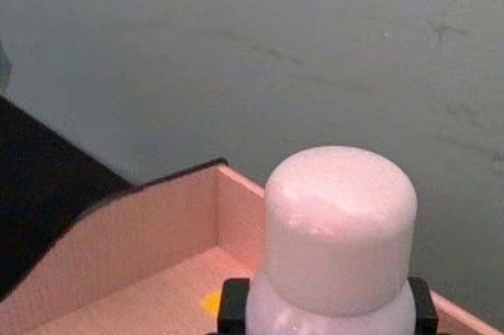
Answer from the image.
From the lens, the lid located at (339,203) is about 5 inches away.
